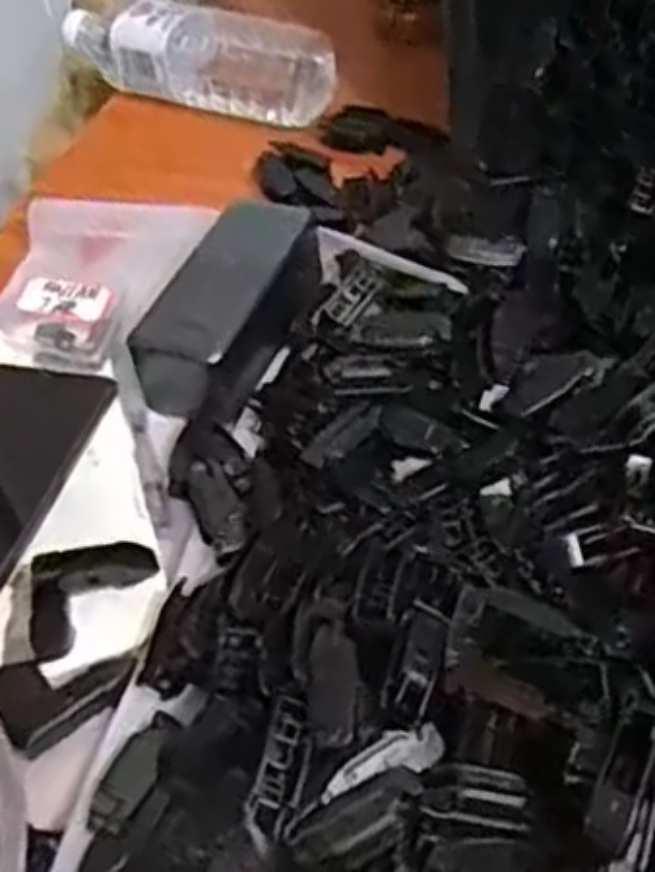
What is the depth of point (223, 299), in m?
0.550
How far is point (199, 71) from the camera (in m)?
0.722
